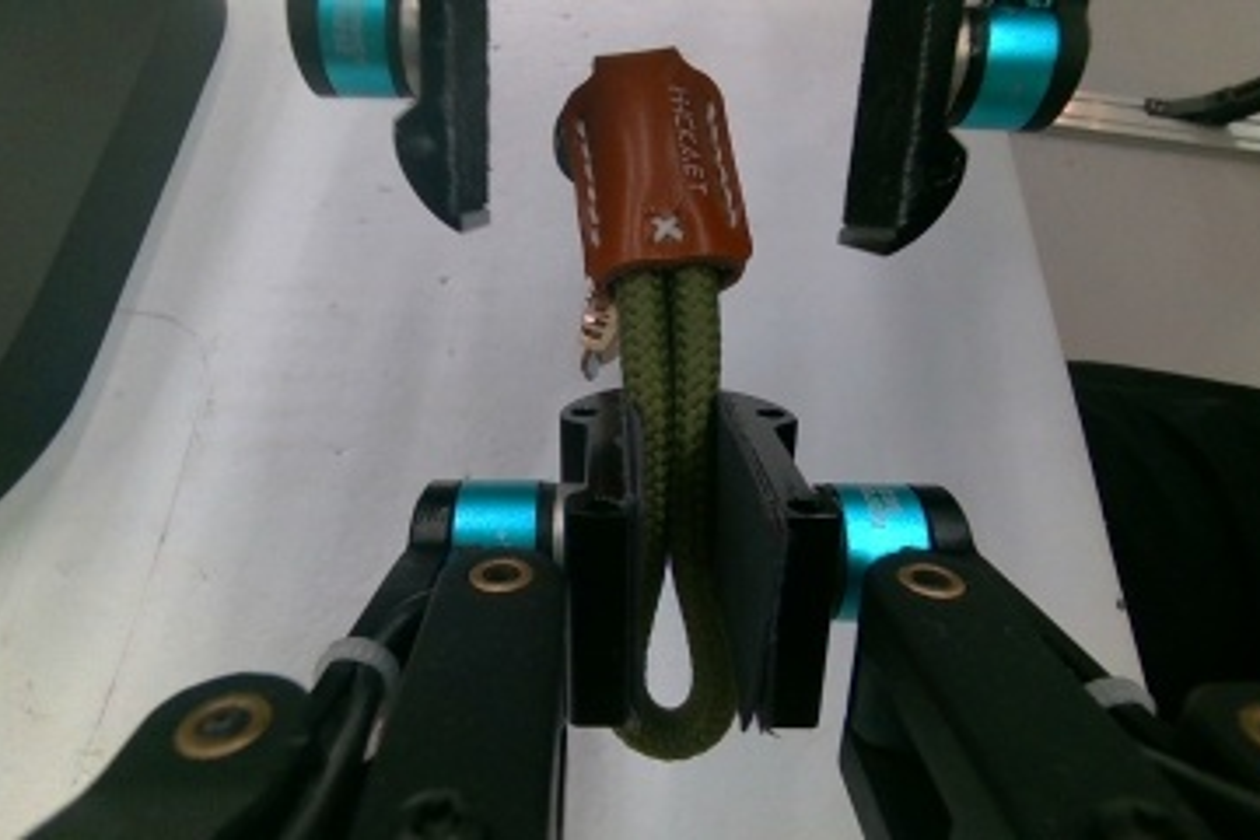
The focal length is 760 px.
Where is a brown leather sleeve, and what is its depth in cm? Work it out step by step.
Position in the image: (642, 124)
Endpoints: (576, 188), (730, 156)
Apparent size = √((730 − 576)² + (188 − 156)²) = 157 px
Real size ≈ 1.9 cm
Distance = focal length × real size ÷ apparent size = 760 × 1.9 ÷ 157 = 9.2 cm
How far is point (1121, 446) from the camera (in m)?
0.375
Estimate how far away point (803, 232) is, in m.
0.257
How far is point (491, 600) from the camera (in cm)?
6.4
